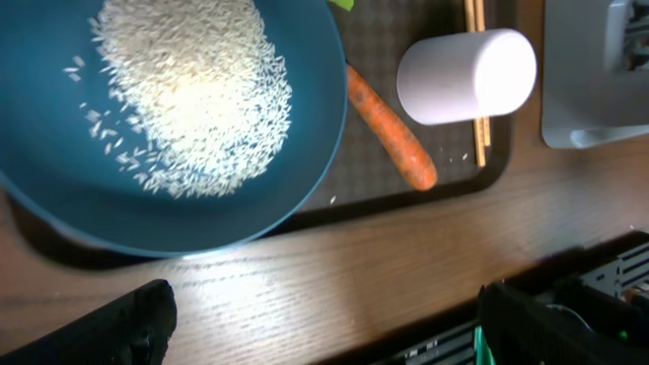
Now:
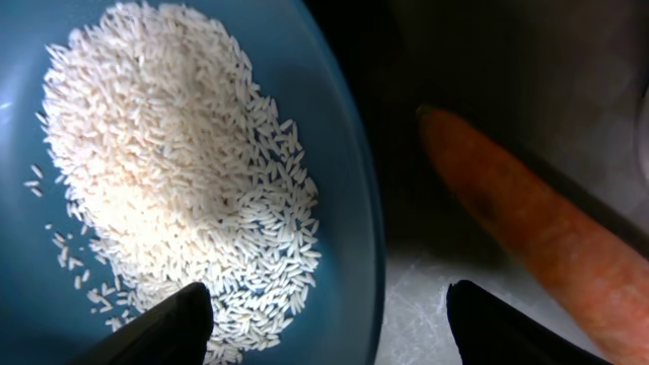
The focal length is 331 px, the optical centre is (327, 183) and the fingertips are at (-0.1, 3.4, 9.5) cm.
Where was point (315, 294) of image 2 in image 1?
[288, 141]
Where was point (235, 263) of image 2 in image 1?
[243, 127]
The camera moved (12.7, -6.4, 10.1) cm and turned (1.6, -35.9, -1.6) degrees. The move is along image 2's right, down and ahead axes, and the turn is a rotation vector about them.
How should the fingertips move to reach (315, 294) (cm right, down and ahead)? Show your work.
In image 1: (288, 141)
Lens distortion: small
With the camera's turn undone = (288, 141) rotated by (-1.6, 35.9, 1.6) degrees = (513, 148)
Shift in x = 513 - 315 = 198 px
Pixels from centre = 513 - 327 = 186 px
Depth = (focal length · move right - pixels from centre · move ahead) / shift = (331 · 12.7 - 186 · 10.1) / 198 = (4203.7 - 1878.6) / 198 = 2325.1 / 198 = 11.7 cm
Right of the camera = (x - centre x) · depth / focal length = (315 - 327) · 11.7 / 331 = -0.4 cm
Down from the camera = (y - centre y) · depth / focal length = (294 - 183) · 11.7 / 331 = 3.9 cm
From the fingertips = (right, down, depth) - fingertips = (-0.4, 3.9, 11.7) - (-0.1, 3.4, 9.5) = (-0.3, 0.5, 2.2) cm
Would closing now pinch that exact spot? no
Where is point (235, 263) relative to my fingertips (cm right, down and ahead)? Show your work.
In image 1: (243, 127)
Lens distortion: small
With the camera's turn undone = (243, 127) rotated by (-1.6, 35.9, 1.6) degrees = (460, 135)
Shift in x = 460 - 235 = 225 px
Pixels from centre = 460 - 327 = 133 px
Depth = (focal length · move right - pixels from centre · move ahead) / shift = (331 · 12.7 - 133 · 10.1) / 225 = (4203.7 - 1343.3) / 225 = 2860.4 / 225 = 12.7 cm
Right of the camera = (x - centre x) · depth / focal length = (235 - 327) · 12.7 / 331 = -3.5 cm
Down from the camera = (y - centre y) · depth / focal length = (263 - 183) · 12.7 / 331 = 3.1 cm
From the fingertips = (right, down, depth) - fingertips = (-3.5, 3.1, 12.7) - (-0.1, 3.4, 9.5) = (-3.4, -0.3, 3.2) cm
Would closing now pinch that exact spot? no
